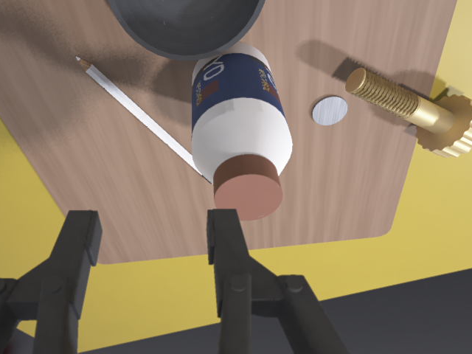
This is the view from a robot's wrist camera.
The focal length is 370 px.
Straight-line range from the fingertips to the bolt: 203mm.
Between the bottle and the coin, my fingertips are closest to the bottle.
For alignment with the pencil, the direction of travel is left.
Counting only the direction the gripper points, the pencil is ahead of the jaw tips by 130mm.
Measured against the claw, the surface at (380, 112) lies right.
